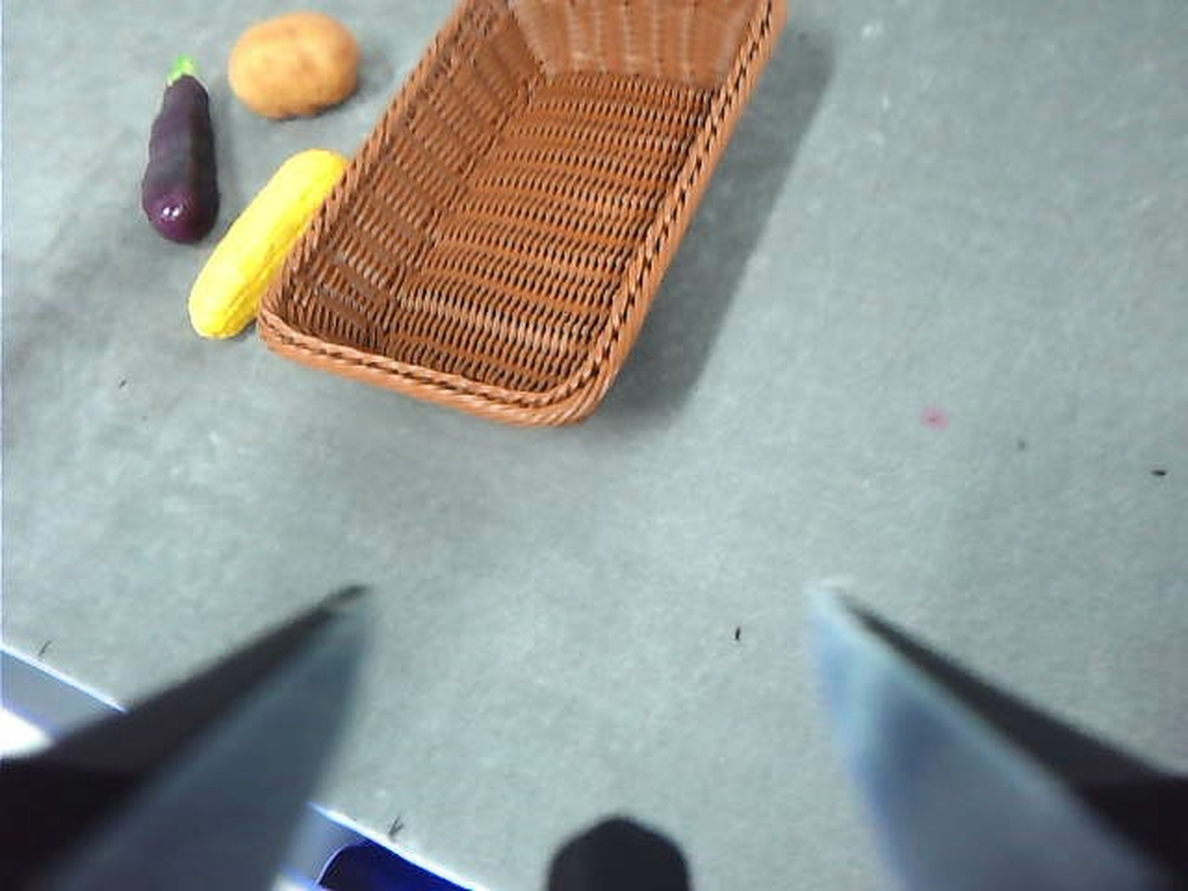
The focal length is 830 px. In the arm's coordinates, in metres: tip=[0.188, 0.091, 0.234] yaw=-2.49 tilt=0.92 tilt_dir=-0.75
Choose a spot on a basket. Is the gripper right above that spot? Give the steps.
Basket: pixel (639, 258)
Spot straight below the gripper: (723, 801)
Offset right in the image ~ -0.018 m
Offset up in the image ~ 0.215 m
Image right, in the arm's axes = (cos(yaw), sin(yaw)) = (cos(-2.49), sin(-2.49)) = (-0.795, -0.606)
Image up, in the arm's axes = (-sin(yaw), cos(yaw)) = (0.606, -0.795)
Move = offset right * image right + offset up * image up = -0.018 * (-0.795, -0.606) + 0.215 * (0.606, -0.795) = (0.145, -0.160) m
Target = tip + move = (0.188, 0.091) + (0.145, -0.160) = (0.333, -0.069) m
Distance to move = sqrt(0.145**2 + (-0.160)**2) = 0.216 m
Lined up (within 0.02 m)? 0.216 >= 0.02, so no
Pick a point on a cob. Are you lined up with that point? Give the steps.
Cob: pixel (262, 244)
Spot straight below the gripper: (723, 801)
Offset right in the image ~ -0.239 m
Offset up in the image ~ 0.290 m
Image right, in the arm's axes = (cos(yaw), sin(yaw)) = (cos(-2.49), sin(-2.49)) = (-0.795, -0.606)
Image up, in the arm's axes = (-sin(yaw), cos(yaw)) = (0.606, -0.795)
Move = offset right * image right + offset up * image up = -0.239 * (-0.795, -0.606) + 0.290 * (0.606, -0.795) = (0.366, -0.086) m
Target = tip + move = (0.188, 0.091) + (0.366, -0.086) = (0.554, 0.005) m
Distance to move = sqrt(0.366**2 + (-0.086)**2) = 0.376 m
Lined up (within 0.02 m)? 0.376 >= 0.02, so no
